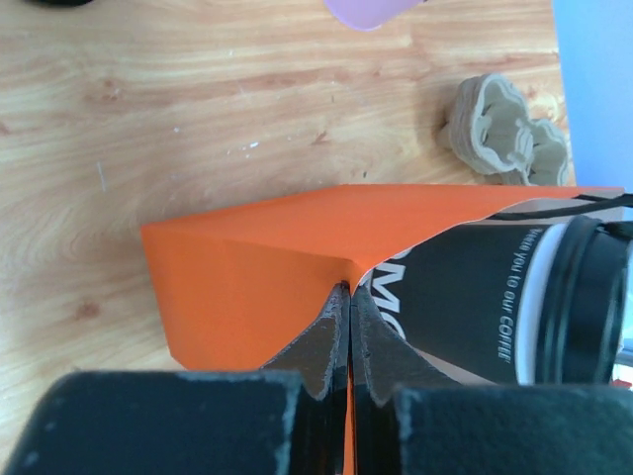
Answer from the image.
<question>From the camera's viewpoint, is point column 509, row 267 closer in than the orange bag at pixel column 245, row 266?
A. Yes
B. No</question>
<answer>A</answer>
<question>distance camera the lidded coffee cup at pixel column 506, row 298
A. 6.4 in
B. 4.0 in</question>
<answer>A</answer>
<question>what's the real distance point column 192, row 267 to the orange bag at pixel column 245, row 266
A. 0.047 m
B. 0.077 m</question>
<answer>B</answer>
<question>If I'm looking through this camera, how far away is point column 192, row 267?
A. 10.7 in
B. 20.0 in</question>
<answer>A</answer>
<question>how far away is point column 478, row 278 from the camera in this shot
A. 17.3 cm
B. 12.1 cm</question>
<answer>A</answer>
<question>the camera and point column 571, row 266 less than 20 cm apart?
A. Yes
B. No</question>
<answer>A</answer>
